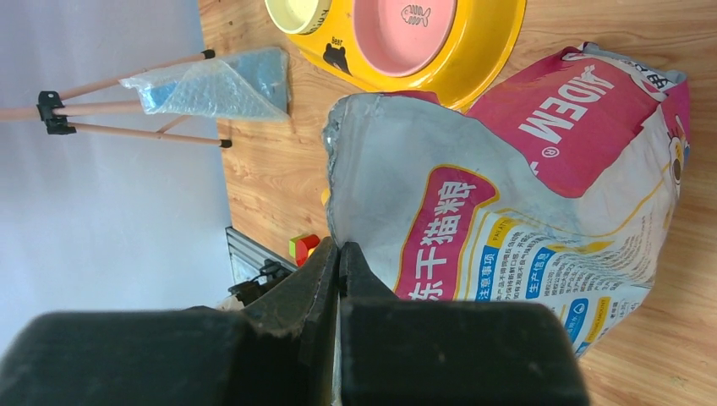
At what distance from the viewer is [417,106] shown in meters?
0.141

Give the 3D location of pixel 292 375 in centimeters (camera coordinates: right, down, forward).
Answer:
(-0.9, 2.6, 5.3)

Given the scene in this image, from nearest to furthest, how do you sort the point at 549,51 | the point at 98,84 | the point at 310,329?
the point at 310,329
the point at 549,51
the point at 98,84

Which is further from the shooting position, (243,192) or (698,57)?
(243,192)

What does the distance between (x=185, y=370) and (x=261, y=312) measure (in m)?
0.045

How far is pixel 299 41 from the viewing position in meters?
0.490

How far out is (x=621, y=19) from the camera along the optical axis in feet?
0.888

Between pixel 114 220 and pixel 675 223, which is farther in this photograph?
pixel 114 220

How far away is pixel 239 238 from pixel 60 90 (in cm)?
46.6

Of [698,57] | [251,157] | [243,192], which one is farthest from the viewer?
[243,192]

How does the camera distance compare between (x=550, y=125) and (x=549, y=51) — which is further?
(x=549, y=51)

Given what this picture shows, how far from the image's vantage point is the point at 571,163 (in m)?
0.174

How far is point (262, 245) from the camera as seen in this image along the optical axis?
83.3 centimetres

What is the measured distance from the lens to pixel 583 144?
7.15 inches

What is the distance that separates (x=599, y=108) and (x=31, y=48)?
2.833 ft

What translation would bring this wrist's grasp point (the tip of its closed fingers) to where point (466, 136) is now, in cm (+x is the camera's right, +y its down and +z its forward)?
(5.2, -4.5, 0.2)

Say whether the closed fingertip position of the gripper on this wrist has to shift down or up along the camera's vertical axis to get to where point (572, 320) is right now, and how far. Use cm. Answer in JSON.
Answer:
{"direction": "down", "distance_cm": 5.1}

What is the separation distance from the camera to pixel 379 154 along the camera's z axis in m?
0.141

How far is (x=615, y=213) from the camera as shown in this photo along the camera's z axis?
0.600 feet

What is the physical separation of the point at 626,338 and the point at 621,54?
0.799ft

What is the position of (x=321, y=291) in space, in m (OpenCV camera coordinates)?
(-0.008, 0.022, 0.089)

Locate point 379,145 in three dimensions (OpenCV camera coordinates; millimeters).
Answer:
(9, -21, 140)

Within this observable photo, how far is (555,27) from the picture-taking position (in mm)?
303

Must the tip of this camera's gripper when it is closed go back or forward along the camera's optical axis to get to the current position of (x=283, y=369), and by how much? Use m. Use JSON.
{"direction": "back", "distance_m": 0.098}

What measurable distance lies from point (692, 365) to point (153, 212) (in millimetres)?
909

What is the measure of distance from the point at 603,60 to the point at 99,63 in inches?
32.69

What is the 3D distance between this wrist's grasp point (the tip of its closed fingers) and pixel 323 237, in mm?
496
